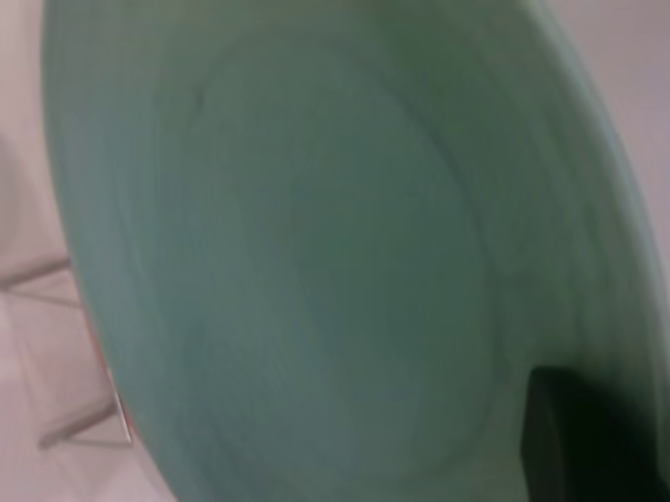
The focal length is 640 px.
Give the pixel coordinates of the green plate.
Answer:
[315,261]

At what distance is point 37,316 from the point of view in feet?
1.109

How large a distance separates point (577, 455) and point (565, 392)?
2.0cm

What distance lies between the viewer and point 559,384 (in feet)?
0.378

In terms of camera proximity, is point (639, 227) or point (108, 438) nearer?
point (639, 227)

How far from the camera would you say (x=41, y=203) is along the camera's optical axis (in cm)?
34.4

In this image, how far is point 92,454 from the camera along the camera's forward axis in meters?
0.352

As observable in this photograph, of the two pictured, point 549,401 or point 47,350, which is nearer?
point 549,401

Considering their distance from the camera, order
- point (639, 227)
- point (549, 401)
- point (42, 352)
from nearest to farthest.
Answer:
point (549, 401)
point (639, 227)
point (42, 352)

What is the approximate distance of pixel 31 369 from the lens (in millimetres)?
334

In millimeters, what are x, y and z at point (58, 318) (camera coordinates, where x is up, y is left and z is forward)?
(-33, 146, 345)

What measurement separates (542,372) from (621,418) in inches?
0.60

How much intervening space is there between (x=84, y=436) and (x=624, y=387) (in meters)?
0.309

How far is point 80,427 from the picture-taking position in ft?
1.141

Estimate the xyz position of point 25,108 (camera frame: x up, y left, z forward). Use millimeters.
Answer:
(79, 162, 344)

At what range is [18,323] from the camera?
1.088 ft

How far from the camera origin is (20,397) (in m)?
0.329
